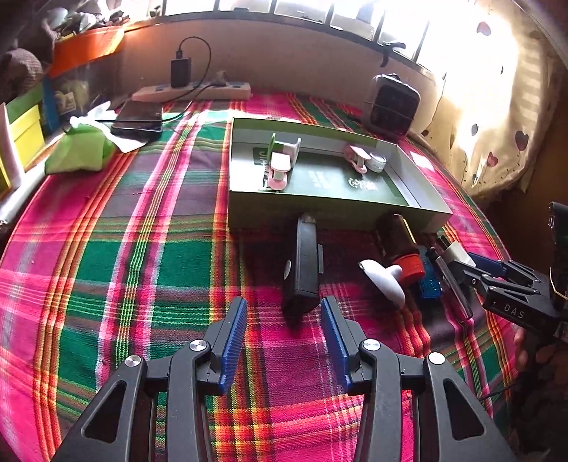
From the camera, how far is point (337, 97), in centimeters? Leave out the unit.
53.9
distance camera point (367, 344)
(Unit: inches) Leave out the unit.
3.0
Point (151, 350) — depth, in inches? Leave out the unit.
4.0
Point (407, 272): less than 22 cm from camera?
yes
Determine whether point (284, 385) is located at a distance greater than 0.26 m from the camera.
no
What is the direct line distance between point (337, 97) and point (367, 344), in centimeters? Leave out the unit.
63.6
